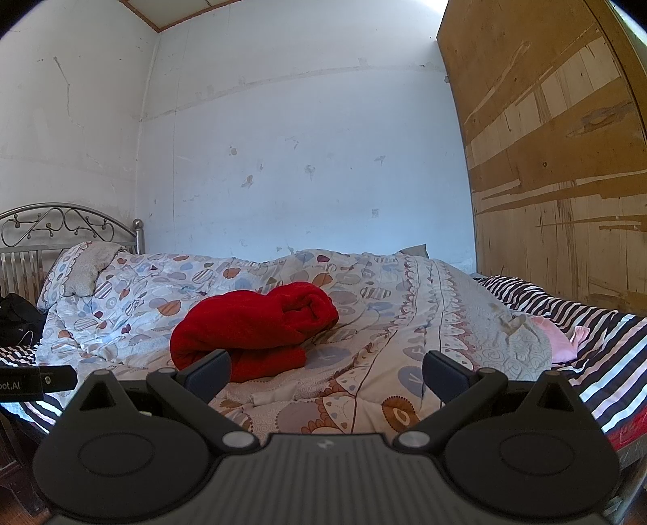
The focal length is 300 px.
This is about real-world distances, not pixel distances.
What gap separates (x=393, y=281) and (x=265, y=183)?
126.2 cm

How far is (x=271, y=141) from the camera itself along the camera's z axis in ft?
5.665

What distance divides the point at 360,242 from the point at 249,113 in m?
1.140

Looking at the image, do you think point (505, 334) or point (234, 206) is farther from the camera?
point (234, 206)

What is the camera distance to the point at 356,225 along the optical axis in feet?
5.644

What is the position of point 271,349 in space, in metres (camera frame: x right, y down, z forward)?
(-0.073, 0.091, 0.381)

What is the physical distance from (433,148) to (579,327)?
5.034ft

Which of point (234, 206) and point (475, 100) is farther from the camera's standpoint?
point (234, 206)

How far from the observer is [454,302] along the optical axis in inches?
23.06

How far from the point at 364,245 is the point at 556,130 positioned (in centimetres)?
122.1

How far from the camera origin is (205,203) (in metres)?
1.824

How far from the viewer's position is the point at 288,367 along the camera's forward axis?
1.232 feet

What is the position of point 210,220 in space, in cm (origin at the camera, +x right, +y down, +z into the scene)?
(-76.6, -39.5, 183.1)

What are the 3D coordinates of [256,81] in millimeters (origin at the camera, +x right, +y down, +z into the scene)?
(-492, -1369, 1691)

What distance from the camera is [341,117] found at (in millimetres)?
1656

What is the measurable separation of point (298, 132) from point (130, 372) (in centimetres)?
170.6

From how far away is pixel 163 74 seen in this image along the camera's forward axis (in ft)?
5.796

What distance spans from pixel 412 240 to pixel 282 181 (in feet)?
2.795

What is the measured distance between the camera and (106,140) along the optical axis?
1486mm

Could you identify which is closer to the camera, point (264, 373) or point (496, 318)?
point (264, 373)

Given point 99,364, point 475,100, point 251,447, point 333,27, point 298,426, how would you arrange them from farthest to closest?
point 333,27
point 475,100
point 99,364
point 298,426
point 251,447

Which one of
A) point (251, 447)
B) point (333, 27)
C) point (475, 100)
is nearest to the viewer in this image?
point (251, 447)

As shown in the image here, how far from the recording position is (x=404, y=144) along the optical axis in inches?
64.07
